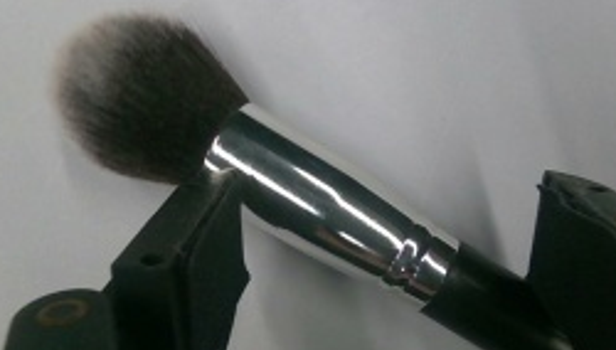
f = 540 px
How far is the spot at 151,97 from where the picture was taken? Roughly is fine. 0.11 m
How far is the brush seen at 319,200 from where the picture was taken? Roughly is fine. 0.10 m
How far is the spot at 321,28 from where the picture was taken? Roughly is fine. 0.12 m
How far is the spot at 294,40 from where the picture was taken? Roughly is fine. 0.12 m
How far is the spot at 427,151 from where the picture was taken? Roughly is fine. 0.12 m
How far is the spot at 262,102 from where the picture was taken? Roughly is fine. 0.12 m
